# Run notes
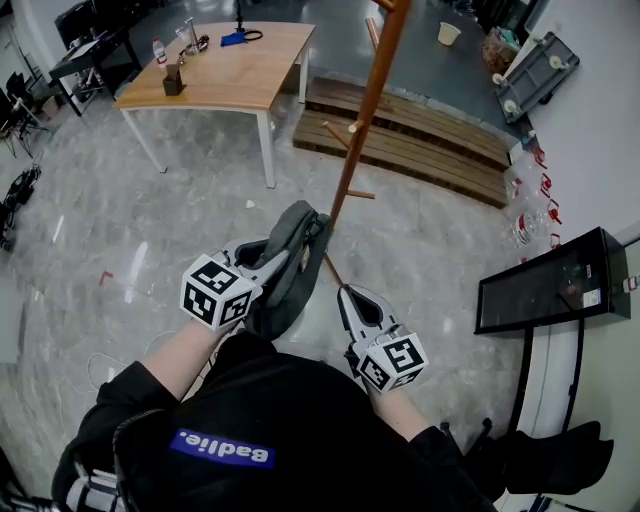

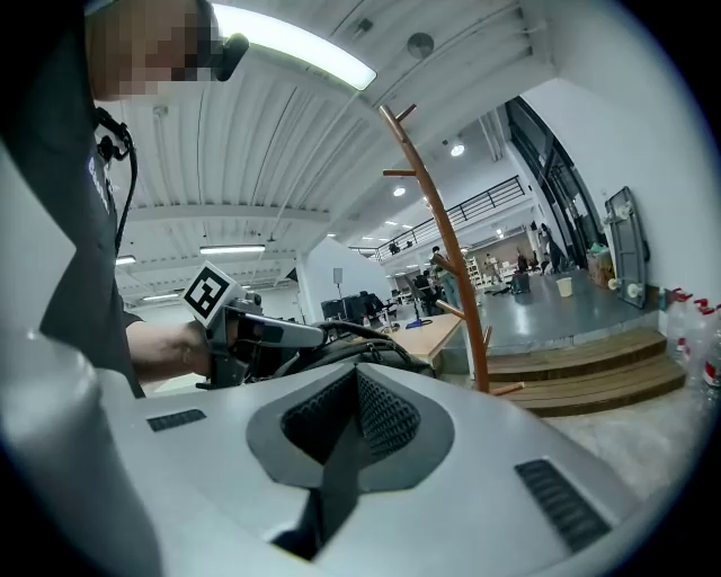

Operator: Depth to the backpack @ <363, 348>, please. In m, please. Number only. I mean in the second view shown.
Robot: 0.20
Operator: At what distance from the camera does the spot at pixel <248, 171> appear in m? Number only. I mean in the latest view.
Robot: 1.53
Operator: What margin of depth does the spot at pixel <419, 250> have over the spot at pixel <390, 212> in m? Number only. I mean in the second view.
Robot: 1.14
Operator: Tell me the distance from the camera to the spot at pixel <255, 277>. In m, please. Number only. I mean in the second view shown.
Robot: 4.14
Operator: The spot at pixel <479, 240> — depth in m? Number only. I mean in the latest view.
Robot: 5.36
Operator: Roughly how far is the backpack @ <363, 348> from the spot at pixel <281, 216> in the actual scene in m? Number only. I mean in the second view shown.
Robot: 2.77
